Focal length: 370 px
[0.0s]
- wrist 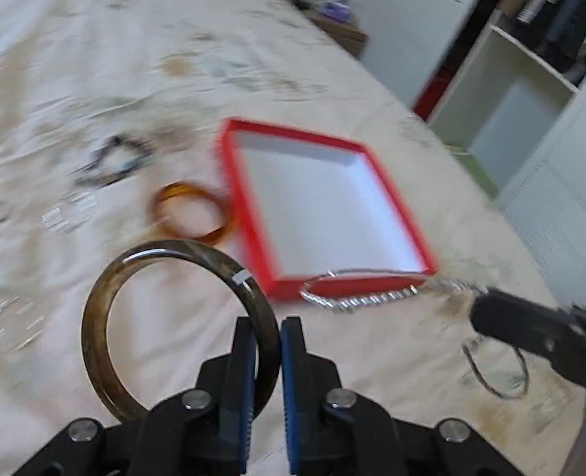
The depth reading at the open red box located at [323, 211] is 16.6 in.
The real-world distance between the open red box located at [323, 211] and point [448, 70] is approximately 58.2 in.
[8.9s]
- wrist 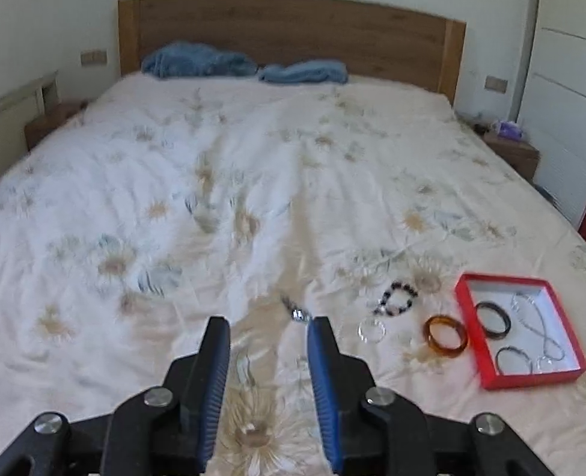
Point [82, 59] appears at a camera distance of 67.0 in.
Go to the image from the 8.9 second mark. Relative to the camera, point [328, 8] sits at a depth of 63.3 in.
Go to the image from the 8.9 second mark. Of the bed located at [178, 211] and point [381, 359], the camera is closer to point [381, 359].
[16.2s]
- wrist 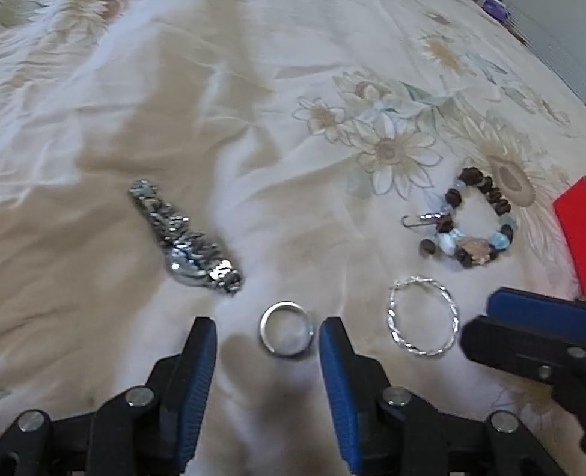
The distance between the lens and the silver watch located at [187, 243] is 5.6 in.
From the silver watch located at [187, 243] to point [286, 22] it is 9.1 in.
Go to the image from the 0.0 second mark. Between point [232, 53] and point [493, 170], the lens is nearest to point [232, 53].
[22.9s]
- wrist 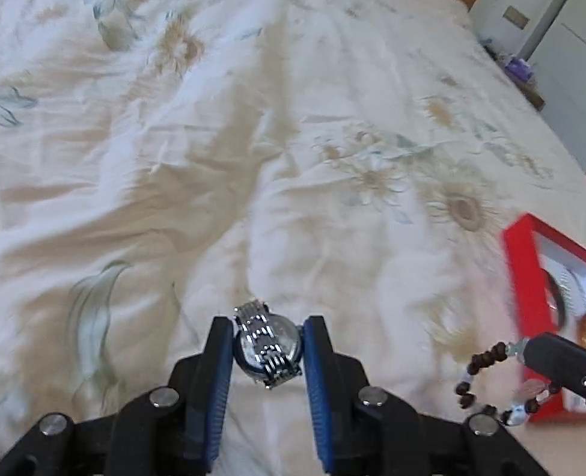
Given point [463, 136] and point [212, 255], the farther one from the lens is point [463, 136].
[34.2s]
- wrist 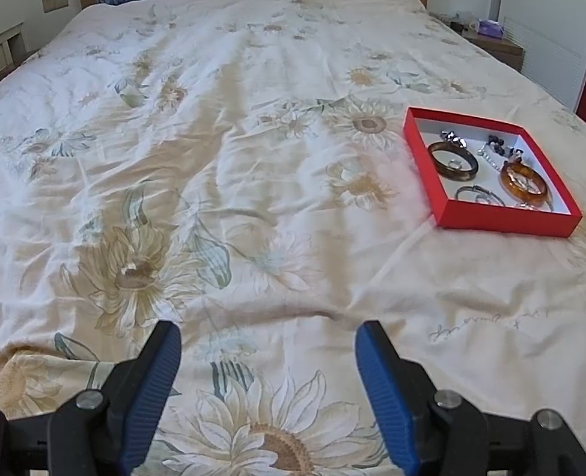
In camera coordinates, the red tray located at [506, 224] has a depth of 14.4 in.
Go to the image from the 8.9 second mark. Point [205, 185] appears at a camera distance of 32.2 in.
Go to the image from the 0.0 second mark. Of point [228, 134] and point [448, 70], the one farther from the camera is point [448, 70].
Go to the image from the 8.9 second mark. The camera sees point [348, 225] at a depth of 29.2 in.
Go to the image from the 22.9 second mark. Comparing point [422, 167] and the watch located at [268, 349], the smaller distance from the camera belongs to the watch located at [268, 349].
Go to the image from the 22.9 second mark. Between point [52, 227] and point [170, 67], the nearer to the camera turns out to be point [52, 227].
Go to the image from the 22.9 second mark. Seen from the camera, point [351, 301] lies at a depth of 9.8 in.
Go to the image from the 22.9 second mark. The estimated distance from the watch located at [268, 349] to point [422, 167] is 12.3 in.
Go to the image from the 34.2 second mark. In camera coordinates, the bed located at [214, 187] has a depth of 16.6 in.
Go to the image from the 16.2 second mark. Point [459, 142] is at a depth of 9.7 in.
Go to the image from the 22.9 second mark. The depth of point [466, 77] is 26.9 in.
